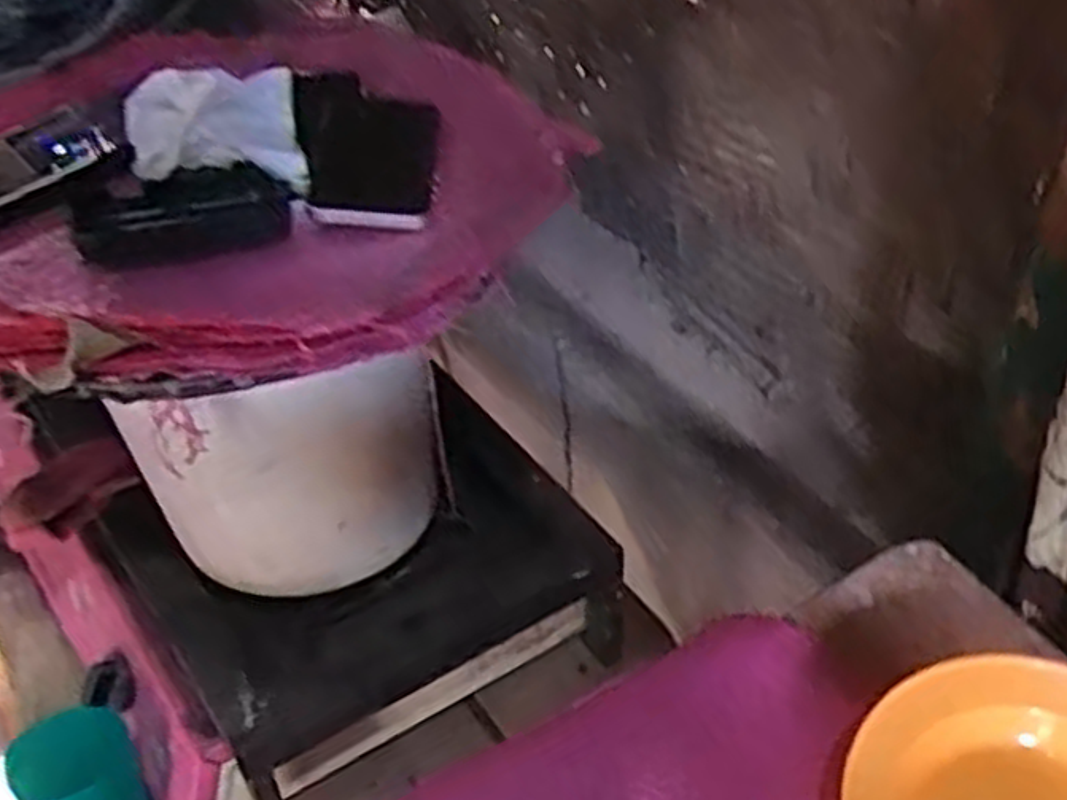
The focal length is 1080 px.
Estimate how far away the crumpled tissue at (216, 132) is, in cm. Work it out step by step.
Opposite edges: (124, 131), (296, 131)
Physical span ≈ 10.4 cm
Span in pixels = 296 − 124 = 172 px
Distance = focal length × physical span / span in pixels = 1080 × 10.4 / 172 = 65.3 cm
